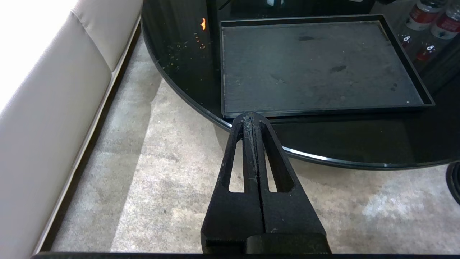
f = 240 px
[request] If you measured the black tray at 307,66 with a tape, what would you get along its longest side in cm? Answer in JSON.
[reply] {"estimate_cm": 36.2}
